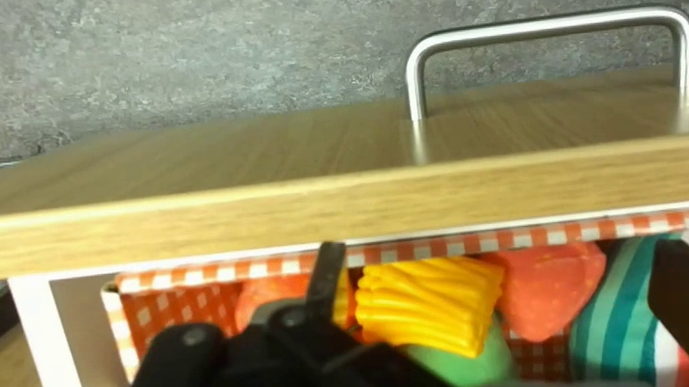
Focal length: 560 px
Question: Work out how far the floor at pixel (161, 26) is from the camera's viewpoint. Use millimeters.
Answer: 964 mm.

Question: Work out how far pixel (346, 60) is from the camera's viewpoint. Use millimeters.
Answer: 951 mm.

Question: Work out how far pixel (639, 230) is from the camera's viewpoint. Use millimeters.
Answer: 153 mm.

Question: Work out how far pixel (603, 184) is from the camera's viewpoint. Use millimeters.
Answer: 143 mm.

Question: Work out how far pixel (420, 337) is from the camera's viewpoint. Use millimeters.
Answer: 216 mm.

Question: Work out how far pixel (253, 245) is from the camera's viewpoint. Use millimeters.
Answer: 158 mm.

